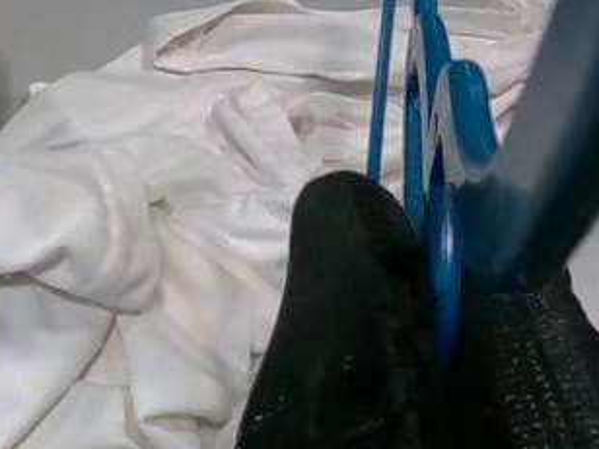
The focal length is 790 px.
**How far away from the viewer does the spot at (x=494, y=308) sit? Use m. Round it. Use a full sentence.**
The distance between the lens and the spot at (x=494, y=308) is 0.07 metres.

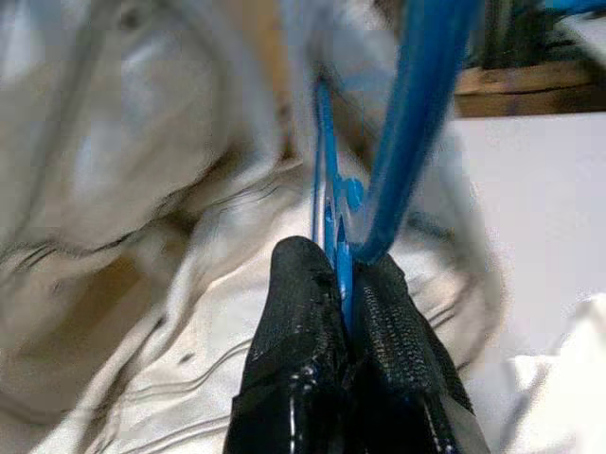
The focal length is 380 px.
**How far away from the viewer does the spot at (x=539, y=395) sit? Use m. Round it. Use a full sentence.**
The distance between the lens and the spot at (x=539, y=395) is 0.21 metres.

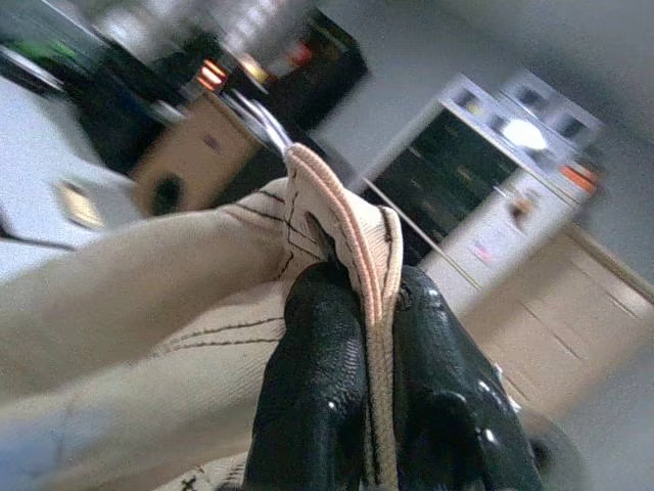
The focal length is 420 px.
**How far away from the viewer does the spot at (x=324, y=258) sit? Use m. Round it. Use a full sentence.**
The distance between the lens and the spot at (x=324, y=258) is 0.08 metres.

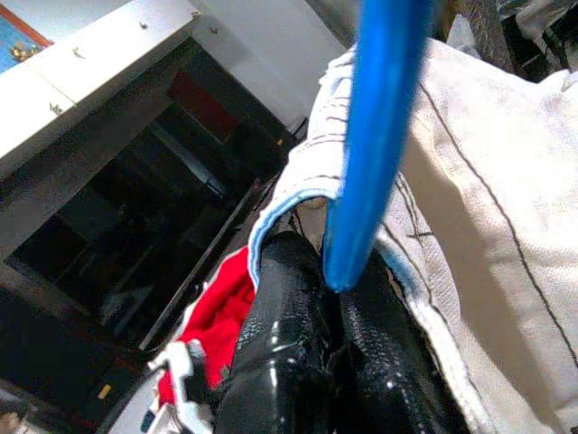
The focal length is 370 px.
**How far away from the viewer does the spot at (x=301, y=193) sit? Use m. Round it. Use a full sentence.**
The distance between the lens and the spot at (x=301, y=193) is 0.08 metres.

